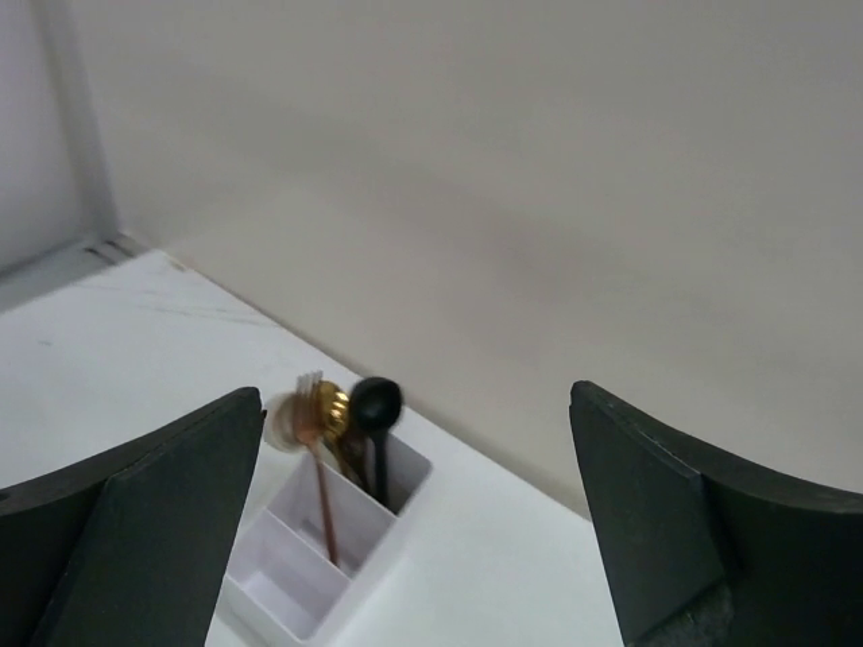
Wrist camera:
1. Say the organiser located at 286,589 is blown rightward. Does it drift toward the middle or the edge of the image?
the middle
2. If this photo were printed mirror-reversed across a two-page spread, which page would the organiser located at 286,589 be on, left or right?
right
